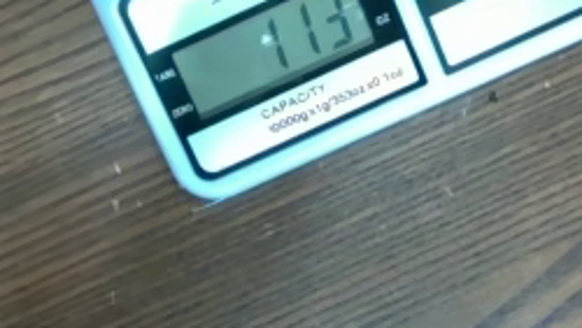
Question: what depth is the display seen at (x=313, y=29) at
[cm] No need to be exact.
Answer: 21 centimeters.

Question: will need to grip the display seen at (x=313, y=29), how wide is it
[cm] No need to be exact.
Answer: 2 centimeters.

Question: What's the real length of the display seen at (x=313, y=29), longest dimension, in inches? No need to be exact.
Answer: 2 inches.

